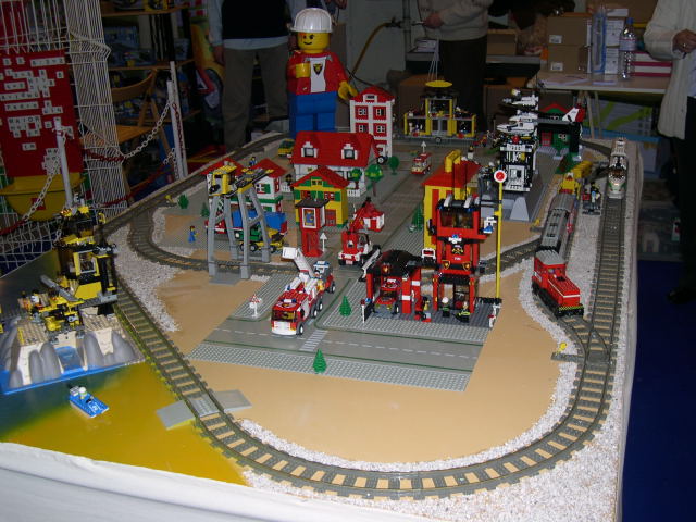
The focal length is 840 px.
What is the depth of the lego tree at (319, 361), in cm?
145.8
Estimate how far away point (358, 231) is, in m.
1.991
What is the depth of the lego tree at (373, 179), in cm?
250.0
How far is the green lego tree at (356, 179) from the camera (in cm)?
255.3
